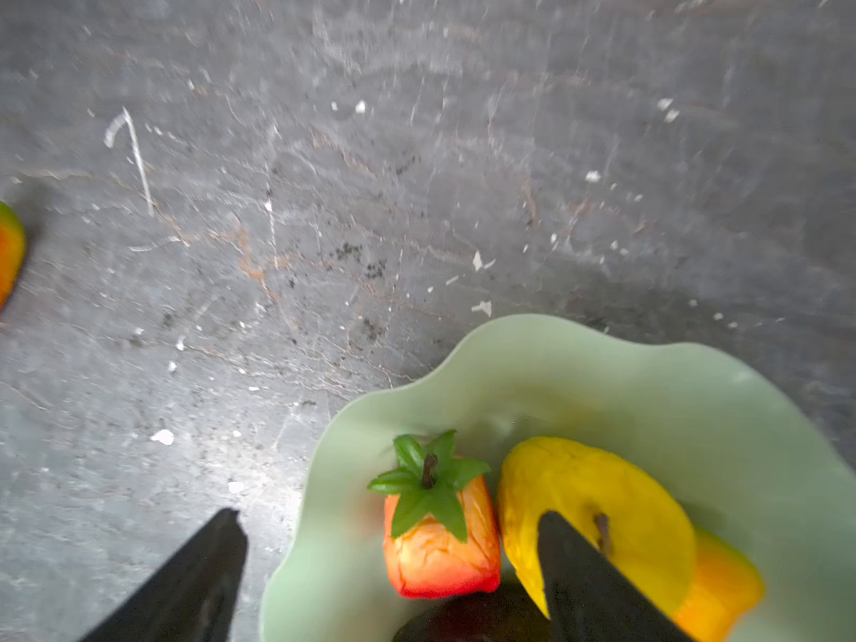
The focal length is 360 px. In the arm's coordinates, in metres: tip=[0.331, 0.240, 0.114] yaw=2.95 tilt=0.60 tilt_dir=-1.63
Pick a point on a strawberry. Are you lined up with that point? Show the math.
Strawberry: at (435, 544)
Going straight down, the gripper lands at: (414, 473)
Error right in the picture ≈ 0.008 m
Error up in the picture ≈ -0.022 m
Picture right, in the arm's axes = (cos(yaw), sin(yaw)) = (cos(2.95), sin(2.95)) = (-0.982, 0.190)
Picture up, in the arm's axes = (-sin(yaw), cos(yaw)) = (-0.190, -0.982)
Move = error right · picture right + error up · picture up = 0.008 · (-0.982, 0.190) + (-0.022) · (-0.190, -0.982) = (-0.004, 0.023) m
New position = tip + move = (0.331, 0.240) + (-0.004, 0.023) = (0.327, 0.263) m
Length of the move = √((-0.004)² + 0.023²) = 0.023 m
Lined up (within 0.02 m)? 0.023 ≥ 0.02, so no
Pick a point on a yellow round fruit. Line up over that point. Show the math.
Yellow round fruit: at (593, 488)
Going straight down, the gripper lands at: (414, 473)
Error right in the picture ≈ 0.064 m
Error up in the picture ≈ 0.000 m
Picture right, in the arm's axes = (cos(yaw), sin(yaw)) = (cos(2.95), sin(2.95)) = (-0.982, 0.190)
Picture up, in the arm's axes = (-sin(yaw), cos(yaw)) = (-0.190, -0.982)
Move = error right · picture right + error up · picture up = 0.064 · (-0.982, 0.190) + 0.000 · (-0.190, -0.982) = (-0.063, 0.012) m
New position = tip + move = (0.331, 0.240) + (-0.063, 0.012) = (0.268, 0.252) m
Length of the move = √((-0.063)² + 0.012²) = 0.064 m
Lined up already (within 0.02 m)? 0.064 ≥ 0.02, so no
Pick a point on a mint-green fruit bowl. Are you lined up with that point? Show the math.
Mint-green fruit bowl: at (732, 399)
Going straight down, the gripper lands at: (414, 473)
Error right in the picture ≈ 0.115 m
Error up in the picture ≈ 0.029 m
Picture right, in the arm's axes = (cos(yaw), sin(yaw)) = (cos(2.95), sin(2.95)) = (-0.982, 0.190)
Picture up, in the arm's axes = (-sin(yaw), cos(yaw)) = (-0.190, -0.982)
Move = error right · picture right + error up · picture up = 0.115 · (-0.982, 0.190) + 0.029 · (-0.190, -0.982) = (-0.118, -0.007) m
New position = tip + move = (0.331, 0.240) + (-0.118, -0.007) = (0.213, 0.233) m
Length of the move = √((-0.118)² + (-0.007)²) = 0.118 m
Lined up (within 0.02 m)? 0.118 ≥ 0.02, so no
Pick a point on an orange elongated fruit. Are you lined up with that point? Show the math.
Orange elongated fruit: at (721, 589)
Going straight down, the gripper lands at: (414, 473)
Error right in the picture ≈ 0.110 m
Error up in the picture ≈ -0.033 m
Picture right, in the arm's axes = (cos(yaw), sin(yaw)) = (cos(2.95), sin(2.95)) = (-0.982, 0.190)
Picture up, in the arm's axes = (-sin(yaw), cos(yaw)) = (-0.190, -0.982)
Move = error right · picture right + error up · picture up = 0.110 · (-0.982, 0.190) + (-0.033) · (-0.190, -0.982) = (-0.102, 0.053) m
New position = tip + move = (0.331, 0.240) + (-0.102, 0.053) = (0.229, 0.293) m
Length of the move = √((-0.102)² + 0.053²) = 0.115 m
Lined up (within 0.02 m)? 0.115 ≥ 0.02, so no
